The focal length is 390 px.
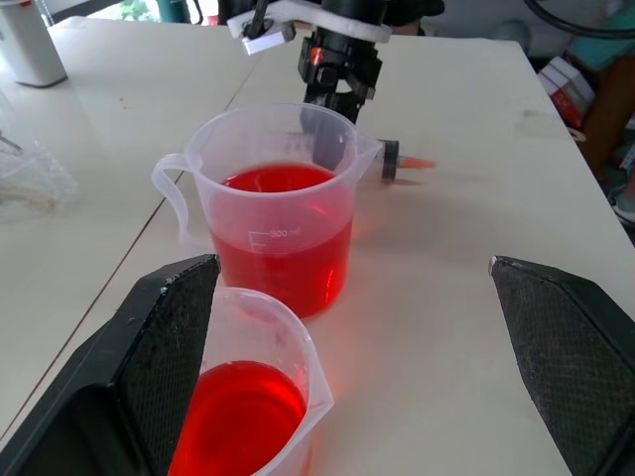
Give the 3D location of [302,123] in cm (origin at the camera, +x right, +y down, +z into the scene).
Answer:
(-1.0, -7.3, 24.3)

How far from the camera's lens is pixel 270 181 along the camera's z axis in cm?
26.3

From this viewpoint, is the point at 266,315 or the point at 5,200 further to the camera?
the point at 5,200

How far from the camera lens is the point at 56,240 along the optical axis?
298 mm

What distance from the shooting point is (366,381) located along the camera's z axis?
0.223 metres

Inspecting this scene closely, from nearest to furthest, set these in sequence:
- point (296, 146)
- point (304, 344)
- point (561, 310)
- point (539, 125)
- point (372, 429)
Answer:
point (561, 310) < point (304, 344) < point (372, 429) < point (296, 146) < point (539, 125)

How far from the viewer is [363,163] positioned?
210 millimetres

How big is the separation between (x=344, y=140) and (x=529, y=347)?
0.173 metres

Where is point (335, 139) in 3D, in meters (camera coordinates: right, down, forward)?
(0.011, -0.061, 0.236)

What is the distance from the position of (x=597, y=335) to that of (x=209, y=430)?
0.562 feet

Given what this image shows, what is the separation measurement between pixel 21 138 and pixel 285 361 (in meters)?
0.339

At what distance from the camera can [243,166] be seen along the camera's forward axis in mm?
258

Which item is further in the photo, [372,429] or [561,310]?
[372,429]

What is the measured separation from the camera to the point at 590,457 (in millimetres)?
63

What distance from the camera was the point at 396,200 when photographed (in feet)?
1.079

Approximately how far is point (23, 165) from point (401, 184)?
1.102ft

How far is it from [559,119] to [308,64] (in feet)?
1.087

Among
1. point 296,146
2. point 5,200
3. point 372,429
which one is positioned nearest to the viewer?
point 372,429

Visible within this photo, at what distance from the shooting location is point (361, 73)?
272mm

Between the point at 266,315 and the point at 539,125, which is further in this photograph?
the point at 539,125

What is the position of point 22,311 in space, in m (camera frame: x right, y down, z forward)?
(-0.195, 0.047, 0.254)

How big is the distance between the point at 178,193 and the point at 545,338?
0.693 ft

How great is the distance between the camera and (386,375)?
0.739ft
